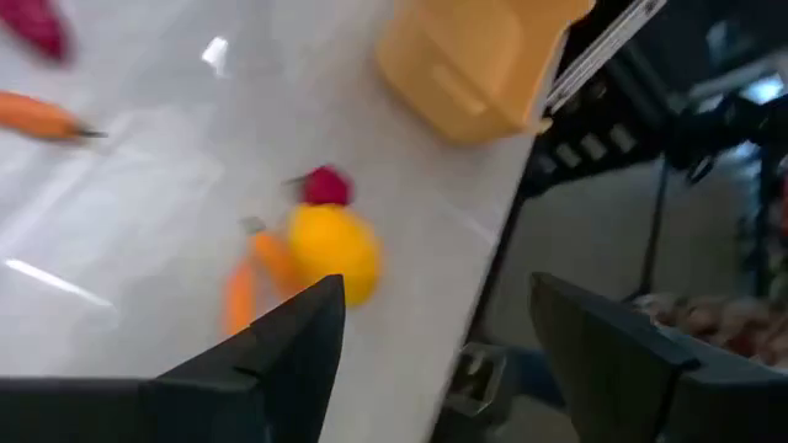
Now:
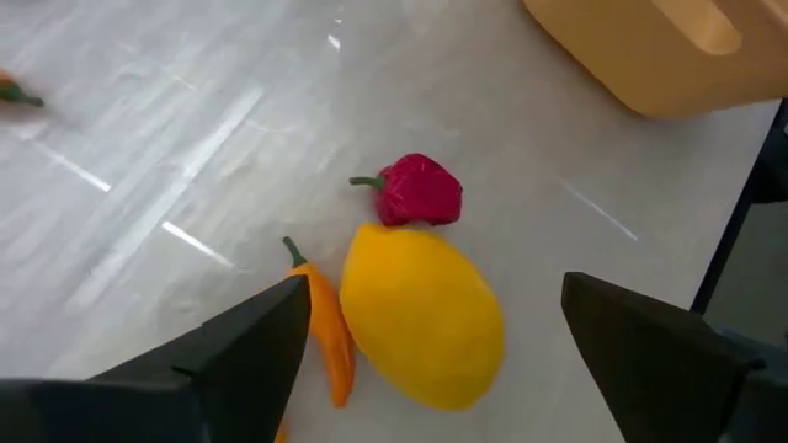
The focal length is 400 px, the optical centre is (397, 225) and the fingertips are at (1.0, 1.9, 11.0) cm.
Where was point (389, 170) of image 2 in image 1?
[311, 175]
